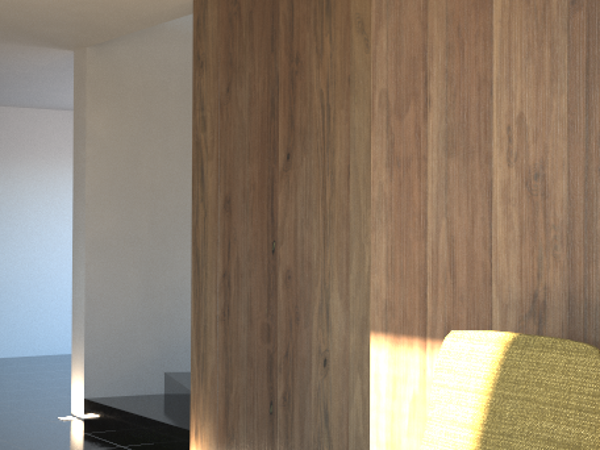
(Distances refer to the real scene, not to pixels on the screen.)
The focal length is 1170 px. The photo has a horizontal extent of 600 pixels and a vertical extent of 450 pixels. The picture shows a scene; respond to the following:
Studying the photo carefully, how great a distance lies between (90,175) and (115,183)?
19 cm

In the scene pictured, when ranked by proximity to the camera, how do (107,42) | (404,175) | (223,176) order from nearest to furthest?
(404,175)
(223,176)
(107,42)

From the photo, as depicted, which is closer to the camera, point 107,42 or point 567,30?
point 567,30

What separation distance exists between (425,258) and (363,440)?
182 cm

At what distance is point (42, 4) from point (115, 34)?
1083 mm

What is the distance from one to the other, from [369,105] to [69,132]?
8.09m

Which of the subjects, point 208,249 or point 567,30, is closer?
point 567,30

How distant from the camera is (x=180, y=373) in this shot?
8.63m

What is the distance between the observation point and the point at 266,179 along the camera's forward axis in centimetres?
602

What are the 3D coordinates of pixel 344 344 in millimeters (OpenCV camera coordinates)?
(205, 555, 5456)

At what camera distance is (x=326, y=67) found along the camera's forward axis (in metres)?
5.58

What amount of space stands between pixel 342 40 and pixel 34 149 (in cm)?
780

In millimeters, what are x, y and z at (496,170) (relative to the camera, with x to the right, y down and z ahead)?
(583, -162, 3471)

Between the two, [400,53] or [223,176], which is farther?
[223,176]

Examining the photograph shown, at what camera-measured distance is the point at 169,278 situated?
8.68 m

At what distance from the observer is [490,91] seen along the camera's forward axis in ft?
11.5

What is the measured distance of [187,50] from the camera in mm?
8714

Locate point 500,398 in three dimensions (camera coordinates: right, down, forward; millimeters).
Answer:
(519, 448, 3039)

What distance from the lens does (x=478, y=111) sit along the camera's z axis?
3539 mm

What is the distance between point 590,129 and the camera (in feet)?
10.4

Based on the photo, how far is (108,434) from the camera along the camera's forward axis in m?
7.79

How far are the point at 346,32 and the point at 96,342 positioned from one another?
12.6 ft

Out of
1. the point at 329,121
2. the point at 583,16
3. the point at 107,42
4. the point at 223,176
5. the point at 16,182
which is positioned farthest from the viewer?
the point at 16,182
